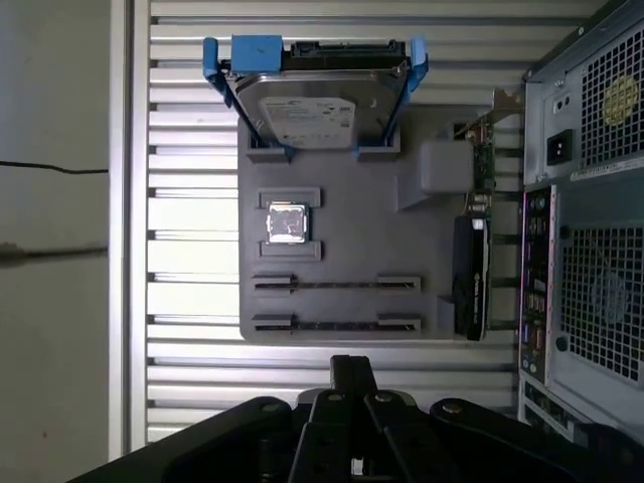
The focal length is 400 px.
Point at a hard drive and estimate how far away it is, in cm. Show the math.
Position in the image: (309, 96)
Opposite edges: (218, 90), (408, 96)
Size in the image = √((408 - 218)² + (96 - 90)²) = 190 px
True size ≈ 11.1 cm
Depth = focal length × true size / size in the image = 400 × 11.1 / 190 = 23.4 cm
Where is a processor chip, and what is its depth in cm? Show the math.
Position in the image: (287, 228)
Opposite edges: (287, 203), (287, 244)
Size in the image = 244 - 203 = 41 px
True size ≈ 3.5 cm
Depth = focal length × true size / size in the image = 400 × 3.5 / 41 = 34.1 cm
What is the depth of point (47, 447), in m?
1.234
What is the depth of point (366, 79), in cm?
21.3
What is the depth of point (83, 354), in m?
1.210
